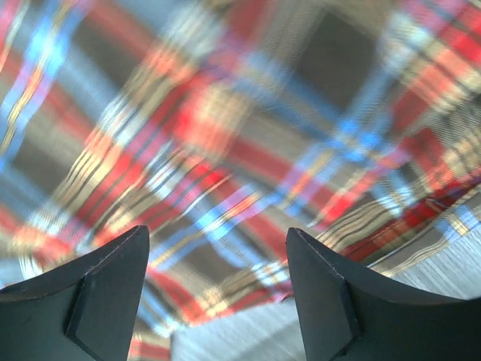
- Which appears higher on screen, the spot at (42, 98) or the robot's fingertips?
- the spot at (42, 98)
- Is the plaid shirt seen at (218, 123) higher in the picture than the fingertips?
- yes
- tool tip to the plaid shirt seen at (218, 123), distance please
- 91 millimeters
